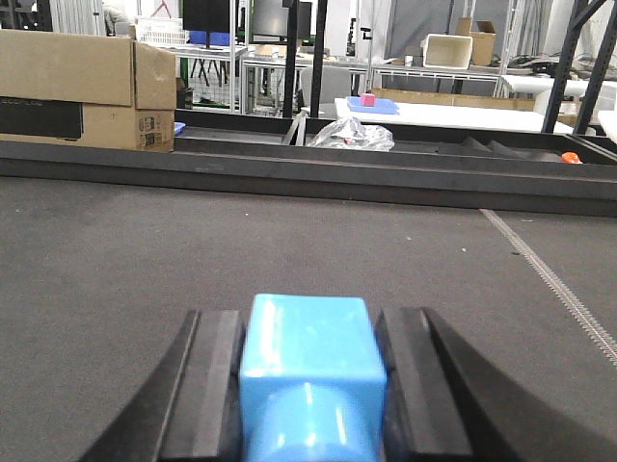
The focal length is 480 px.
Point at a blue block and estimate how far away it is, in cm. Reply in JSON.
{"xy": [308, 336], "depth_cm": 10.0}
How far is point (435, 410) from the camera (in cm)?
8.2
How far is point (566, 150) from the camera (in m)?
1.860
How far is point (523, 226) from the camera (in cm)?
92.6
